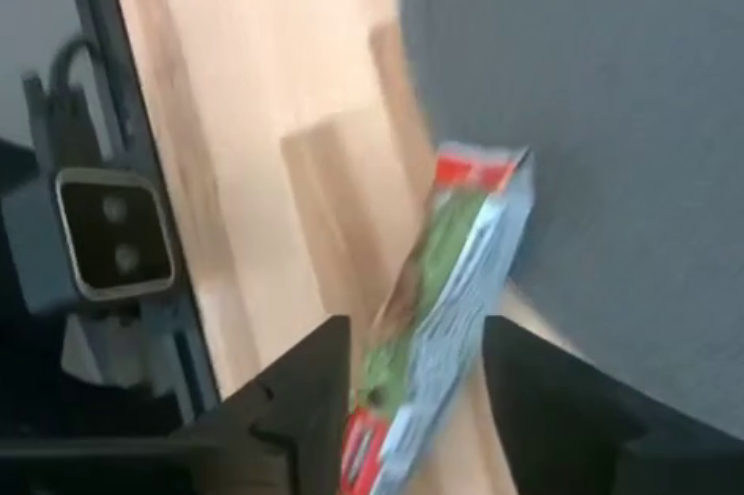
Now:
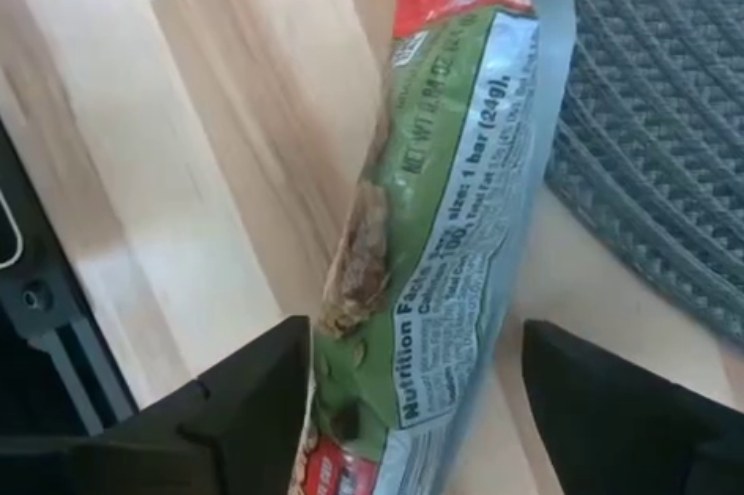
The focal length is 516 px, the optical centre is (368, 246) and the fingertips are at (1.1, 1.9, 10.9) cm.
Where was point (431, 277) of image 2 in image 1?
[436, 320]
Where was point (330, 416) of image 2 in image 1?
[365, 394]
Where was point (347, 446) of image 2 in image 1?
[372, 411]
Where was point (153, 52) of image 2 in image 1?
[277, 168]
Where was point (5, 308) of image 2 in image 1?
[142, 316]
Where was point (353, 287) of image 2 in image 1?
[392, 321]
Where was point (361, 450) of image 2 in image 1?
[380, 413]
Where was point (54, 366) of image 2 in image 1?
[167, 359]
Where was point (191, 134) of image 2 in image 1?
[291, 220]
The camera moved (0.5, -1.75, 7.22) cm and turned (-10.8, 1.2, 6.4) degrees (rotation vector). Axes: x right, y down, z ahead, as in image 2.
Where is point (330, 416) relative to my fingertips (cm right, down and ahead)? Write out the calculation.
In image 1: (365, 394)
Lens distortion: small
Without the rotation = (365, 394) rotated by (10.8, -1.2, -6.4) degrees = (365, 293)
Disparity in y = 293 - 416 = -123 px
Pixels from centre = 293 - 246 = 47 px
Depth = (focal length · move down - pixels from centre · move ahead) / disparity = (516 · (-1.75) - 47 · 7.22) / (-123) = (-903 - 339.34) / (-123) = -1242.34 / (-123) = 10.1 cm
Right of the camera = (x - centre x) · depth / focal length = (330 - 368) · 10.1 / 516 = -0.7 cm
Down from the camera = (y - centre y) · depth / focal length = (416 - 246) · 10.1 / 516 = 3.3 cm
Offset = (right, down, depth) - fingertips = (-0.7, 3.3, 10.1) - (1.1, 1.9, 10.9) = (-1.8, 1.4, -0.8) cm
Between the fingers? maybe
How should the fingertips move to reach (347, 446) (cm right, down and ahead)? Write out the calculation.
In image 1: (372, 411)
Lens distortion: small
Without the rotation = (372, 411) rotated by (10.8, -1.2, -6.4) degrees = (374, 308)
Disparity in y = 308 - 446 = -138 px
Pixels from centre = 308 - 246 = 62 px
Depth = (focal length · move down - pixels from centre · move ahead) / disparity = (516 · (-1.75) - 62 · 7.22) / (-138) = (-903 - 447.64) / (-138) = -1350.64 / (-138) = 9.8 cm
Right of the camera = (x - centre x) · depth / focal length = (347 - 368) · 9.8 / 516 = -0.4 cm
Down from the camera = (y - centre y) · depth / focal length = (446 - 246) · 9.8 / 516 = 3.8 cm
Offset = (right, down, depth) - fingertips = (-0.4, 3.8, 9.8) - (1.1, 1.9, 10.9) = (-1.5, 1.9, -1.1) cm
Between the fingers? maybe
